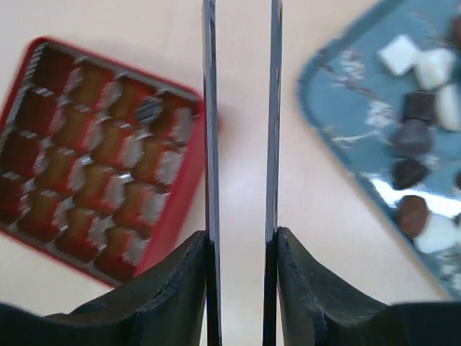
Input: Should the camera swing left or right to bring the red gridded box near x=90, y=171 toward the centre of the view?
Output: left
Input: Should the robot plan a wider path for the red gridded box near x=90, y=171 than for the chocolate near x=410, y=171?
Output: yes
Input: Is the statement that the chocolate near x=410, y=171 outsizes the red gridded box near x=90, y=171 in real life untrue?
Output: yes
